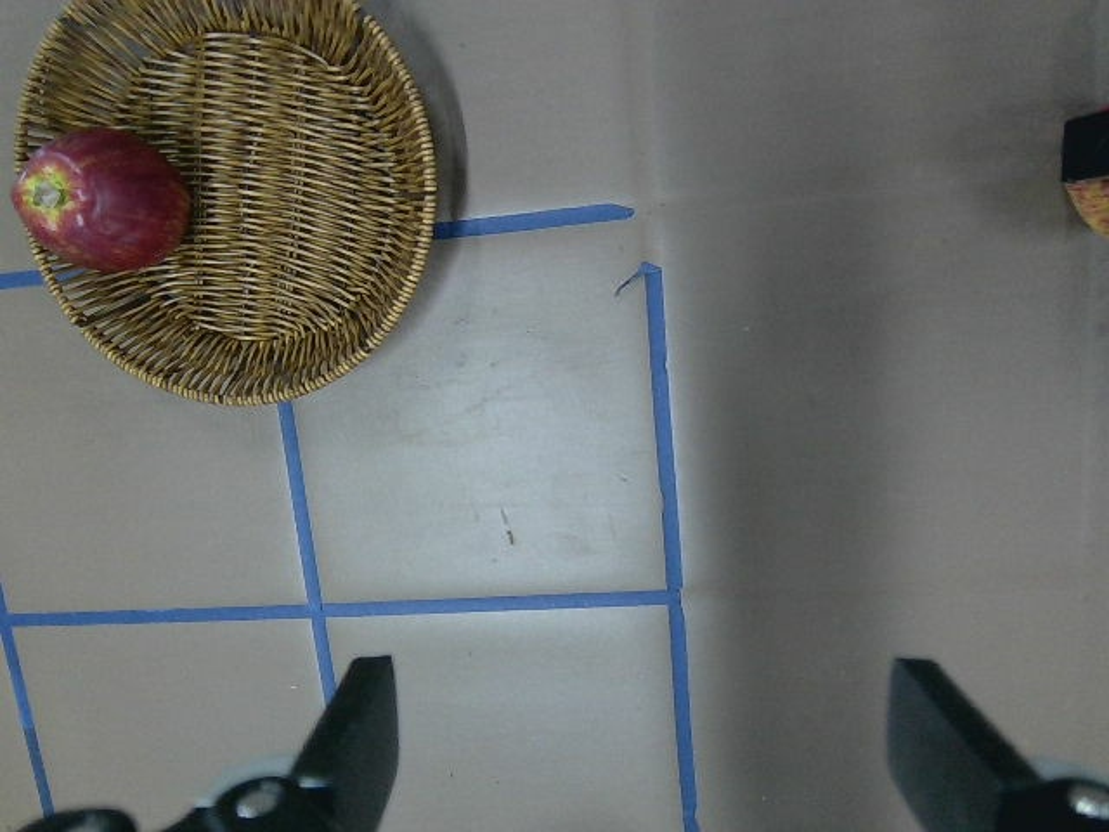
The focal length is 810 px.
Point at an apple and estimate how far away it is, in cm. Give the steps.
Position in the image: (97, 195)
Opposite edges: (65, 261), (142, 141)
Size in the image = √((142 - 65)² + (261 - 141)²) = 143 px
True size ≈ 7.8 cm
Distance from the camera = focal length × true size / size in the image = 810 × 7.8 / 143 = 44.2 cm
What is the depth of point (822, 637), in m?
0.50
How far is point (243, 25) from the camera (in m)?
0.46
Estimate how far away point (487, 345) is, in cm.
49.0
